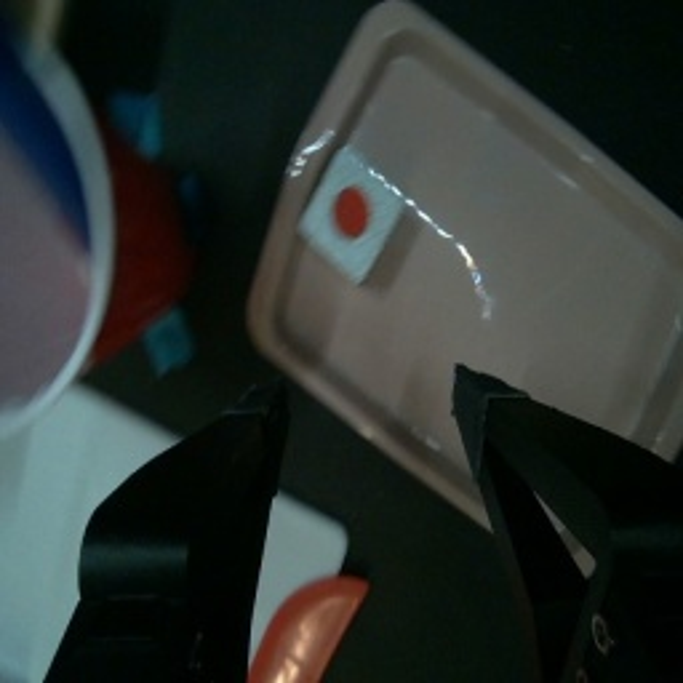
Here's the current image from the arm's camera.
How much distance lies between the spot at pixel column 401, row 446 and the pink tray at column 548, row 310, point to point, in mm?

About 99 mm

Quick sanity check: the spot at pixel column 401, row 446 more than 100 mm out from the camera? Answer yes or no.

Yes

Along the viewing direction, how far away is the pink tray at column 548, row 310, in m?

About 0.230 m

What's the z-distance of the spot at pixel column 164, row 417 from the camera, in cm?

About 25.9 cm

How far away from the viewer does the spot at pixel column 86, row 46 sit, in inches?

About 9.9 in

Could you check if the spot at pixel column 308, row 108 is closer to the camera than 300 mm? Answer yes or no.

Yes

